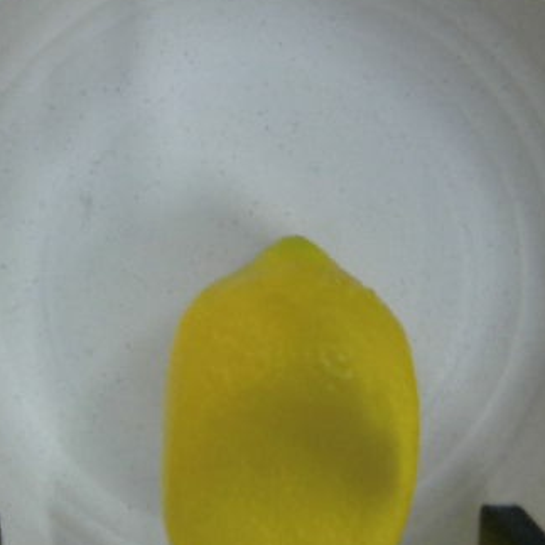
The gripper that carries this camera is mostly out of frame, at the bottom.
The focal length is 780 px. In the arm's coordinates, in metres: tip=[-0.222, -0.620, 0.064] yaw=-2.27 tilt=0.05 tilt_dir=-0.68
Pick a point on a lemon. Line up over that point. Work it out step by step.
Lemon: pixel (291, 436)
Going straight down, the gripper lands at: (234, 523)
Error right in the image ≈ 0.012 m
Error up in the image ≈ 0.019 m
Image right, in the arm's axes = (cos(yaw), sin(yaw)) = (cos(-2.27), sin(-2.27)) = (-0.644, -0.765)
Image up, in the arm's axes = (-sin(yaw), cos(yaw)) = (0.765, -0.644)
Move = error right × image right + error up × image up = 0.012 × (-0.644, -0.765) + 0.019 × (0.765, -0.644) = (0.007, -0.021) m
Target = tip + move = (-0.222, -0.620) + (0.007, -0.021) = (-0.215, -0.641) m
Distance to move = √(0.007² + (-0.021)²) = 0.022 m
Already lined up (within 0.02 m)? 0.022 ≥ 0.02, so no
